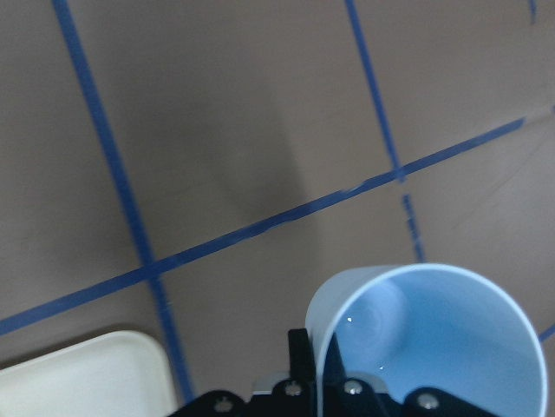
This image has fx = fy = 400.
What is the distance between the camera and the surface at (286, 311)? Measure in inches. 13.6 in
is the surface at (3, 107) further away than 5 in from cam yep
Of the surface at (15, 39) and the surface at (324, 154), which sits deeper in the scene? the surface at (324, 154)
Quick one: depth of the surface at (274, 256)? Measure in inches. 13.5 in
Find the depth of the surface at (245, 67). Measure in inches. 13.3 in
